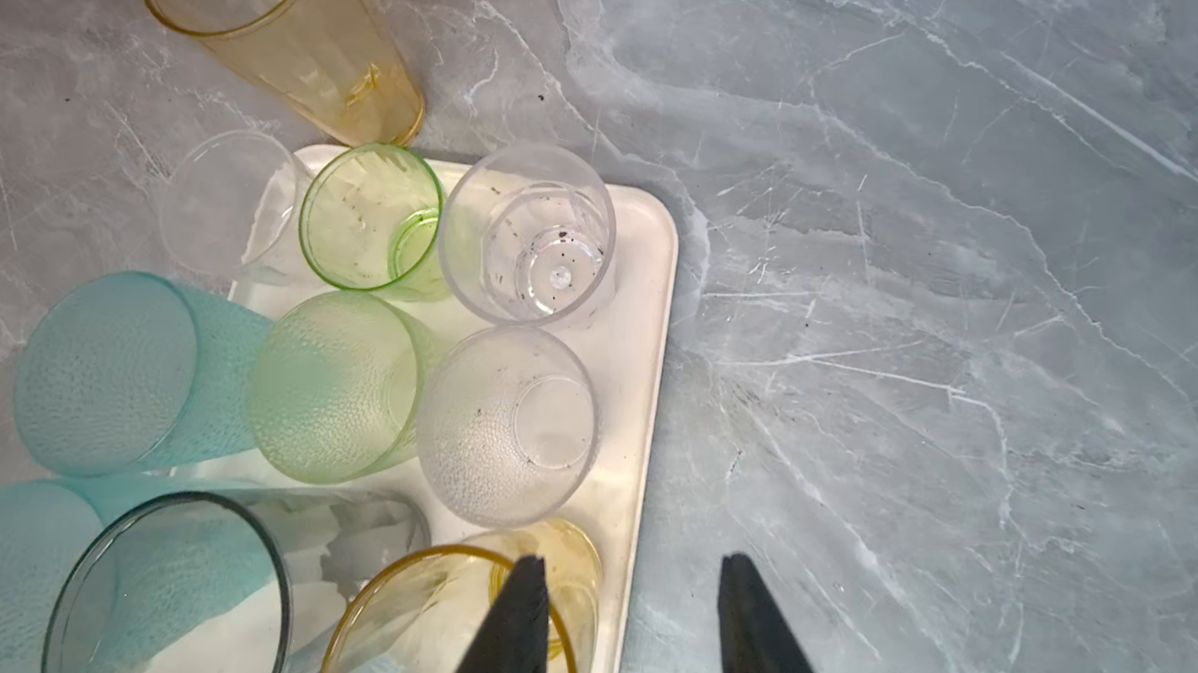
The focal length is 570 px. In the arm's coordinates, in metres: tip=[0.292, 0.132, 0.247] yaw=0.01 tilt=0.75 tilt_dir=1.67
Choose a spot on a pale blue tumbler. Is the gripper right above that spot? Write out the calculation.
Pale blue tumbler: at (136, 359)
Where the gripper would land: (670, 477)
Offset right in the picture ≈ -0.217 m
Offset up in the picture ≈ 0.051 m
Picture right, in the arm's axes = (cos(yaw), sin(yaw)) = (cos(0.01), sin(0.01)) = (1.000, 0.010)
Picture up, in the arm's axes = (-sin(yaw), cos(yaw)) = (-0.010, 1.000)
Move = offset right × picture right + offset up × picture up = -0.217 × (1.000, 0.010) + 0.051 × (-0.010, 1.000) = (-0.218, 0.049) m
New position = tip + move = (0.292, 0.132) + (-0.218, 0.049) = (0.074, 0.181) m
Distance to move = √((-0.218)² + 0.049²) = 0.223 m
Lined up (within 0.02 m)? 0.223 ≥ 0.02, so no
